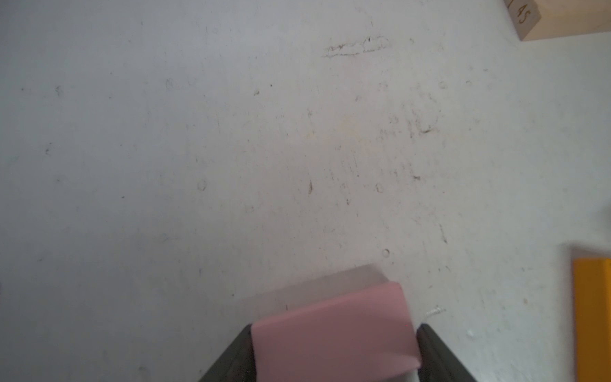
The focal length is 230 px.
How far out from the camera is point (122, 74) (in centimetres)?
14.5

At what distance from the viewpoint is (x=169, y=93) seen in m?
0.139

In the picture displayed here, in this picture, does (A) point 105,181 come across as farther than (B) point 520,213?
Yes

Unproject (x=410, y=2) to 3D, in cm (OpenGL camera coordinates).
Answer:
(6.8, 11.2, -14.8)

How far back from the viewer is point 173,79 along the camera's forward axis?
5.58 inches

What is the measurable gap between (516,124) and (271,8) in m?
0.157

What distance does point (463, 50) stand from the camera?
0.134 m

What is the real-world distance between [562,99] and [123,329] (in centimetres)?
24.8

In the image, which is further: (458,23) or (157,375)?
(458,23)

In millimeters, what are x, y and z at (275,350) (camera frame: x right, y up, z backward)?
(-10, -53, -80)

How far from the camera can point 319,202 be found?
113mm

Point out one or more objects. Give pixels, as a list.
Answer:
- pink bar [334, 337]

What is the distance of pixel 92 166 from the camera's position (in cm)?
12.9

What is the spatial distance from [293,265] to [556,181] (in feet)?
0.458

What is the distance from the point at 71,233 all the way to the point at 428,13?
0.738 feet

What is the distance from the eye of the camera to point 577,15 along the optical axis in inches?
4.61

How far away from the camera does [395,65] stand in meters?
0.134
